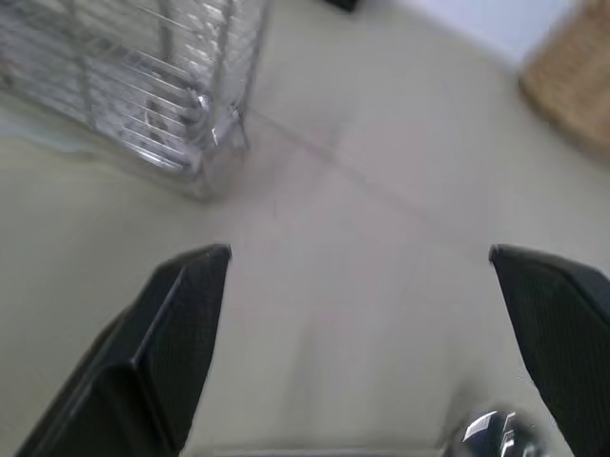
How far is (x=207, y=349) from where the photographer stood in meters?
0.082

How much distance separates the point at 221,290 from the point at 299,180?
179 mm

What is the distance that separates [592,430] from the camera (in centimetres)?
6.6

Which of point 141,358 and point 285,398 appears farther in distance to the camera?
point 285,398

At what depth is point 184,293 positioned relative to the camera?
0.071 meters

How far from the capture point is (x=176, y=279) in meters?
0.071

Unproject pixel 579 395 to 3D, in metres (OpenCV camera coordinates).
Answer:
(0.050, 0.030, 0.067)

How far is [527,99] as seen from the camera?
508 millimetres

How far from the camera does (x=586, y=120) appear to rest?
1.410 feet

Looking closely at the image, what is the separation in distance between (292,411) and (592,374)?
136 mm

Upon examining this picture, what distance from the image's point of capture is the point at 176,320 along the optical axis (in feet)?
0.220

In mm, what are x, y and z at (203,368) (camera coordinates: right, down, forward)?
(-20, 29, 79)

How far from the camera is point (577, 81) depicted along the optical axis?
1.330ft

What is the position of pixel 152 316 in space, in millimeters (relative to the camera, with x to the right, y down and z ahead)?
(-24, 15, 62)

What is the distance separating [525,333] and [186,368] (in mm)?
74

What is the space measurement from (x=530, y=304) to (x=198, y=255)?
75mm

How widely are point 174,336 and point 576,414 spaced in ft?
0.243

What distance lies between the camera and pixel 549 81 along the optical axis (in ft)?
1.357
